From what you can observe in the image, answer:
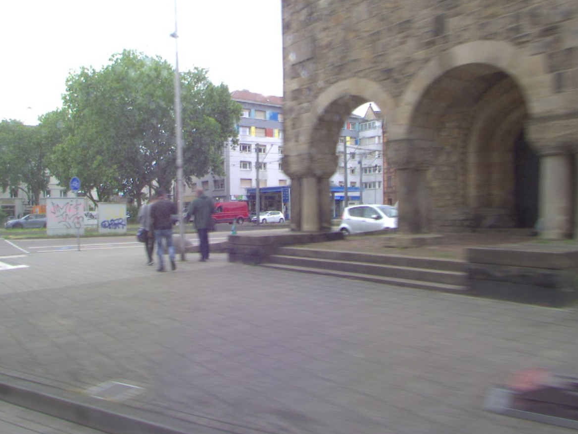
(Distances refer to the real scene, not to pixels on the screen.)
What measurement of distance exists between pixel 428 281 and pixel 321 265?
2.34m

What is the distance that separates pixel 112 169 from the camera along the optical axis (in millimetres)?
53592

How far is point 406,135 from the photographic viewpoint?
1005 centimetres

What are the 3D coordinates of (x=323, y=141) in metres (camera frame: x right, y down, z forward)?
(0.80, -1.78, 12.28)

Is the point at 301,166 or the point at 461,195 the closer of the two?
the point at 301,166

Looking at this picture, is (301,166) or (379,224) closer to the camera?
(301,166)

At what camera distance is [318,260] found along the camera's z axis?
10004 millimetres

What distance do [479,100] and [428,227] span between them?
5.83m

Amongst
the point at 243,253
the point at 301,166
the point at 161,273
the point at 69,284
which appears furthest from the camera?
the point at 301,166

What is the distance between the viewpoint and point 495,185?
1485 cm

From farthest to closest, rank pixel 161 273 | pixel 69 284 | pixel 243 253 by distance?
pixel 243 253
pixel 161 273
pixel 69 284

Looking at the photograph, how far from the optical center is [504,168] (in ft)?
48.5

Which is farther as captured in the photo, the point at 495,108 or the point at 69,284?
the point at 495,108

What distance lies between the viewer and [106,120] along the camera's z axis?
57.5m

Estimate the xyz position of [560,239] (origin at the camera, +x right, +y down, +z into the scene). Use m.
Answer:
(4.11, 0.33, 8.12)

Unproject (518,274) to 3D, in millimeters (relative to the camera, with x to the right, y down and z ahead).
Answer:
(2910, 707, 6744)

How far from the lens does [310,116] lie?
39.3 ft

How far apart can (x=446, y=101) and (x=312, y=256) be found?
3998mm

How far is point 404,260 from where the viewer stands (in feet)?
28.7

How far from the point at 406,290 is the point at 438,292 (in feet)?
1.53

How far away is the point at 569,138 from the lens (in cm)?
791

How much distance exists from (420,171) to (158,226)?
5.59 metres

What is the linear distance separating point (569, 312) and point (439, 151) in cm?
485
